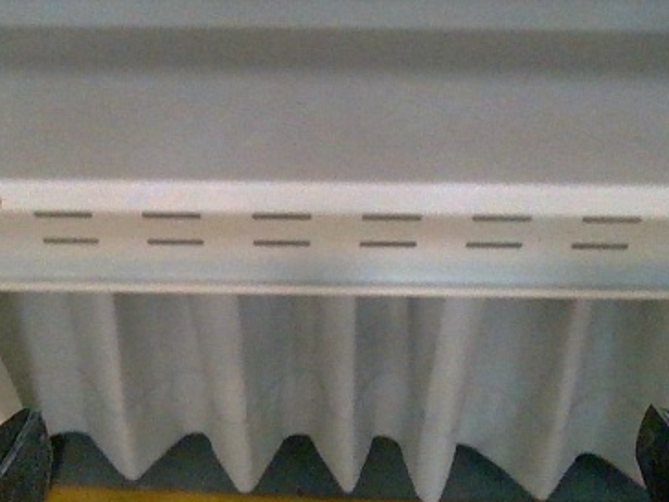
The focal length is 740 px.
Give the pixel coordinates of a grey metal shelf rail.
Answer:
(377, 251)

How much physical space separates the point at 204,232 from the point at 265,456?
29.9cm

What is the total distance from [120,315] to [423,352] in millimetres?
317

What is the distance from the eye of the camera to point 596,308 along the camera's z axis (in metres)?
0.766

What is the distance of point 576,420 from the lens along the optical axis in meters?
0.769

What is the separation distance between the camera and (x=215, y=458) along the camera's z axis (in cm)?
78.1

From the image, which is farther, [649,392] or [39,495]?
[649,392]

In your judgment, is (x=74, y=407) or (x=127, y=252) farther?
(x=74, y=407)

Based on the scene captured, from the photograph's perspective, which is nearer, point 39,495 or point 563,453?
point 39,495

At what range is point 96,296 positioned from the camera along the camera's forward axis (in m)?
0.678

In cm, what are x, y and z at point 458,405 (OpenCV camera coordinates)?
(12.3, 15.4, 74.5)

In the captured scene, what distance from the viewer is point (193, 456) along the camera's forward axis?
782mm

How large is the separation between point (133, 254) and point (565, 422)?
44.2 centimetres

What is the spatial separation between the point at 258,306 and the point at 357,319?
108mm

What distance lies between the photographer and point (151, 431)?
2.524 ft

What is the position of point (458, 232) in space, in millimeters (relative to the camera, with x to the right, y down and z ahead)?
(104, -15, 636)

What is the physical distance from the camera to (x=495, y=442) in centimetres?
78.6

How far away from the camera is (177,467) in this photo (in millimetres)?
773
